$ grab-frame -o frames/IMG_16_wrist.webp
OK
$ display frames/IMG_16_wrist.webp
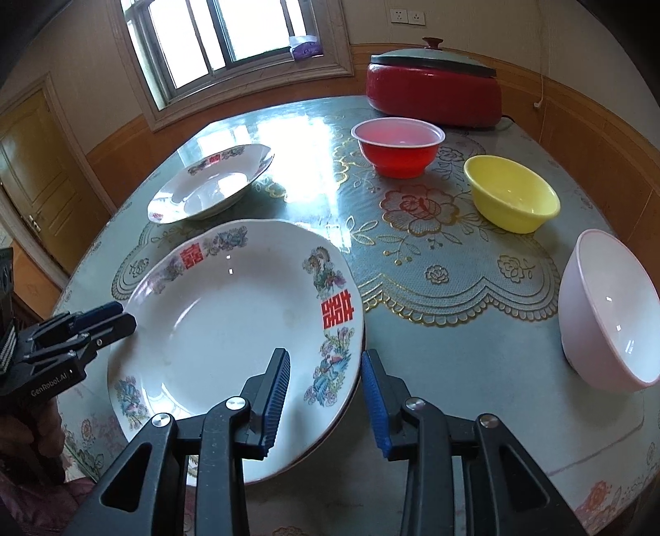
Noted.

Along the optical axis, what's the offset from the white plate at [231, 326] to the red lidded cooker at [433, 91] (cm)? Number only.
15.3

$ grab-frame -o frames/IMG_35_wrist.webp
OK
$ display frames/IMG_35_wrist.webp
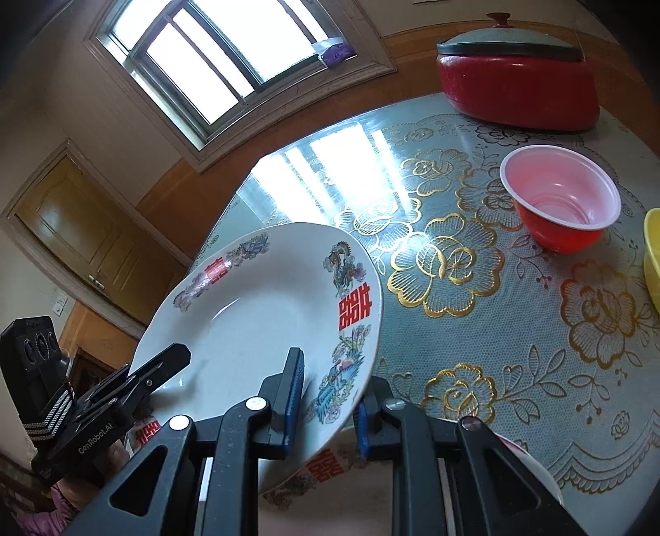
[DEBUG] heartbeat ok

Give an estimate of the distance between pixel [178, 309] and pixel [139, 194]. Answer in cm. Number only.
242.0

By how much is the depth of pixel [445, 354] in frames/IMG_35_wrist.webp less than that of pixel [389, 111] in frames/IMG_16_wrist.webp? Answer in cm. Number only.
27.3

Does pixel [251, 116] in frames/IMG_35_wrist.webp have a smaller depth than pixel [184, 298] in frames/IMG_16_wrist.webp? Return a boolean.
False

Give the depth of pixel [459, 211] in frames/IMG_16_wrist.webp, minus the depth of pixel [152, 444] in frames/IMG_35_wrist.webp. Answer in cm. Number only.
19.4

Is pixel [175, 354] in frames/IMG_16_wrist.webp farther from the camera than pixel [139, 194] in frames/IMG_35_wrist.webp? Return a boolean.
False

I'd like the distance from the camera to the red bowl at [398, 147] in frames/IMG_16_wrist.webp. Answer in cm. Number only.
23.6

